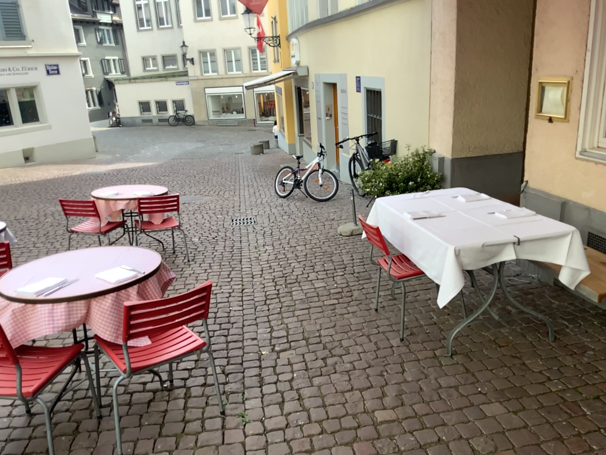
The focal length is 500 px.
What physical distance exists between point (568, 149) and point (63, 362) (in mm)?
3549

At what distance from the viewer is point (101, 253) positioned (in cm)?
297

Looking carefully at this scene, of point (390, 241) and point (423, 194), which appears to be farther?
point (423, 194)

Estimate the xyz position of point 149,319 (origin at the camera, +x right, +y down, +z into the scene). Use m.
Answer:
(-0.72, 0.44, 2.42)

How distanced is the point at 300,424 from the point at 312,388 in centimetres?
33

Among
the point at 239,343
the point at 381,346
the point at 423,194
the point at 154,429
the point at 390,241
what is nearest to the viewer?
the point at 154,429

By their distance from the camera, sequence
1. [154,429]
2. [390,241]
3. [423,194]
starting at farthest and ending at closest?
[423,194] > [390,241] > [154,429]

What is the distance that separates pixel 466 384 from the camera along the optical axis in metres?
2.67

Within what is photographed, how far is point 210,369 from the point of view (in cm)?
312

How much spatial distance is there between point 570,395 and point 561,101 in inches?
86.7

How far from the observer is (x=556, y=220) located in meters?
3.57

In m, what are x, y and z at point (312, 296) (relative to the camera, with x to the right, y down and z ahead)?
(0.12, 0.57, 4.20)

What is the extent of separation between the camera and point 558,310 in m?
3.42

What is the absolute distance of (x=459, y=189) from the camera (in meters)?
3.99

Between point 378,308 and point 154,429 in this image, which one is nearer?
point 154,429

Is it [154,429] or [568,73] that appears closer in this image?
[154,429]

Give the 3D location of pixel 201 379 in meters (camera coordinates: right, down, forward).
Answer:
(-0.58, 0.90, 3.00)

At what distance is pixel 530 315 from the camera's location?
3.40 meters

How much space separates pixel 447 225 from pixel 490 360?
818 millimetres

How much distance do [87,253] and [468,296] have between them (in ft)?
8.12

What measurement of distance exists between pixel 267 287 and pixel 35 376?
93.8 inches

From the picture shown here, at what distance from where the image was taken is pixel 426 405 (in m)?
2.51

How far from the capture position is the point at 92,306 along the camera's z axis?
2.38 m
